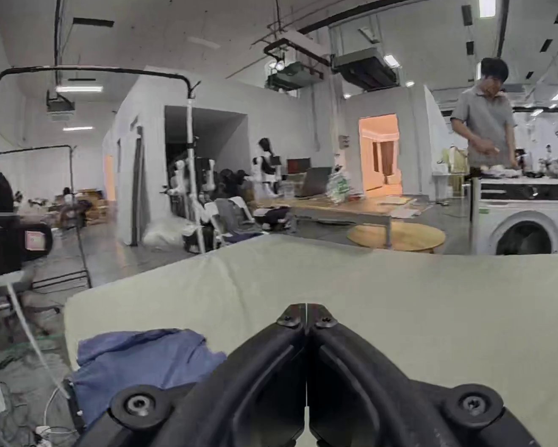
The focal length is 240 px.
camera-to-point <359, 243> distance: 1.58m
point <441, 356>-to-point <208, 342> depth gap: 0.15m
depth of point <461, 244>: 2.40m
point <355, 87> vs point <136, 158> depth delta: 2.31m
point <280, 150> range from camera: 5.54m
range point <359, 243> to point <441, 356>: 1.27m
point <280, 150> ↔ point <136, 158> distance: 3.28m
